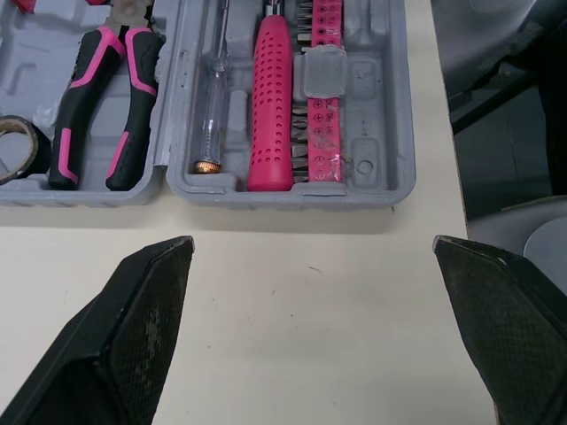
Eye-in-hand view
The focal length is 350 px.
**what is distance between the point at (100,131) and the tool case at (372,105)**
approx. 15.2 centimetres

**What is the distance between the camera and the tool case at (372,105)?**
approx. 19.1 centimetres

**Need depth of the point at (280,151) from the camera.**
approx. 17.1 centimetres

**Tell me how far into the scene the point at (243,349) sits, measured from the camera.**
approx. 16.5 centimetres

